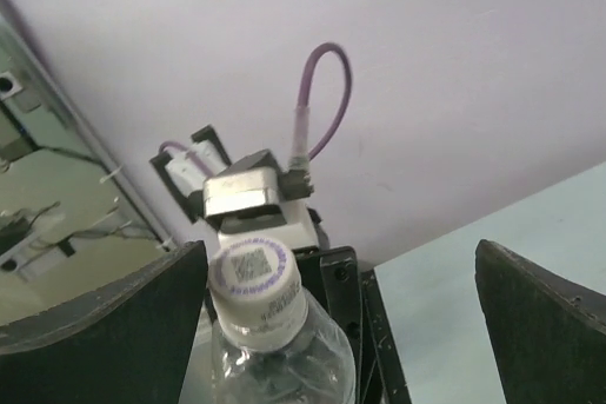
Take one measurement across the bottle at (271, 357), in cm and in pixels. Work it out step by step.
Real size ≈ 5.5 cm
Endpoints: (213, 360), (352, 355)
Apparent size = √((352 - 213)² + (360 - 355)²) = 139 px
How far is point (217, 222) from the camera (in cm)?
27.2
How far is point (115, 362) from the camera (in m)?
0.091
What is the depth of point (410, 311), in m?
0.745
